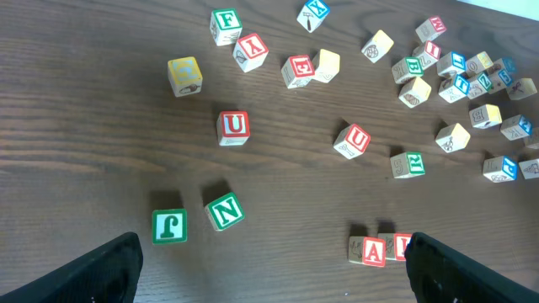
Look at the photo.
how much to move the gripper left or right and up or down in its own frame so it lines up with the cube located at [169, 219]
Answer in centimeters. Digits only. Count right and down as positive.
(-9.4, 9.5)
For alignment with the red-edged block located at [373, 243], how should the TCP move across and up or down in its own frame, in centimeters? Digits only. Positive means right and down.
(11.8, 16.1)
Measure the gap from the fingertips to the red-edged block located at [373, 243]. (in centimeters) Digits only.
25.9
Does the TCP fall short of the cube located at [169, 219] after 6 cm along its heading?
Yes
